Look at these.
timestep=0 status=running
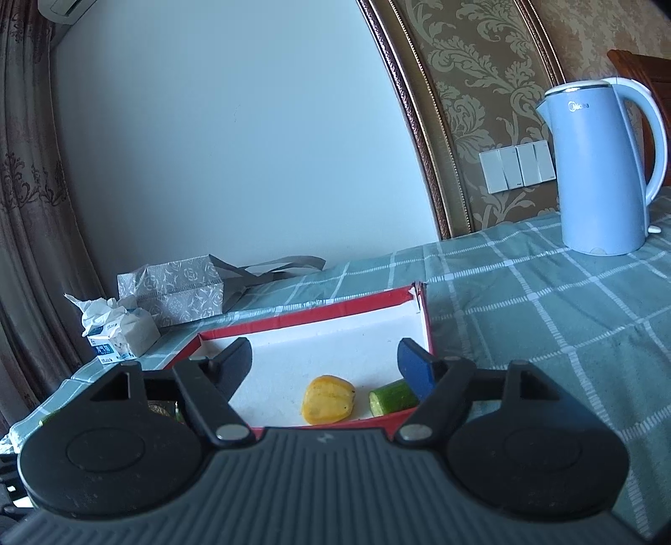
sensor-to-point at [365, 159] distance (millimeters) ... 694
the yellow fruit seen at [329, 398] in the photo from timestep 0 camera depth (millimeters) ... 233
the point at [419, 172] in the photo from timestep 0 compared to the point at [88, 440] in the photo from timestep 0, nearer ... point at [88, 440] in the photo from timestep 0
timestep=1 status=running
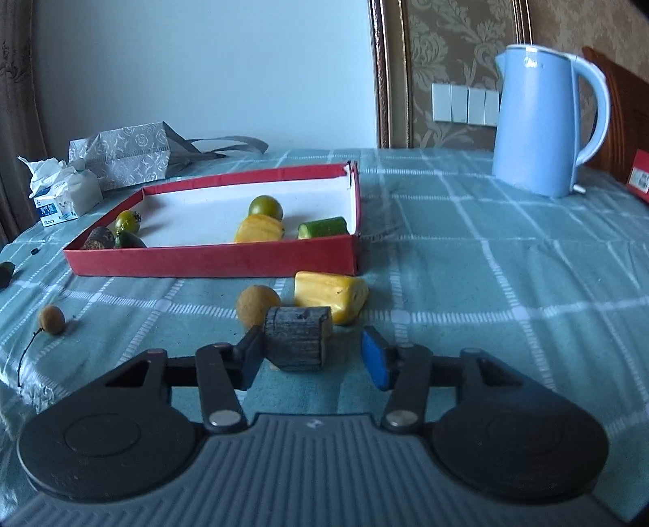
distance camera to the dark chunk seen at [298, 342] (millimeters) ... 147
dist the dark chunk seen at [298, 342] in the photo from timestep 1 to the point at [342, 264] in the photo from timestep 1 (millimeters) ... 89
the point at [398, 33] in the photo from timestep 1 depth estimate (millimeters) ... 509
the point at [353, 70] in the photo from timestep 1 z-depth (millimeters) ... 632
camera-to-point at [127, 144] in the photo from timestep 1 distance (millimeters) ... 503
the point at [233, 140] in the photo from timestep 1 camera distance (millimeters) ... 598
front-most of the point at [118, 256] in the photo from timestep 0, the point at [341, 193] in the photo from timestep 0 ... point at [341, 193] in the photo from timestep 0
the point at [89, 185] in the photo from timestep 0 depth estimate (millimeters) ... 942
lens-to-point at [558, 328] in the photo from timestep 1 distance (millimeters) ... 156
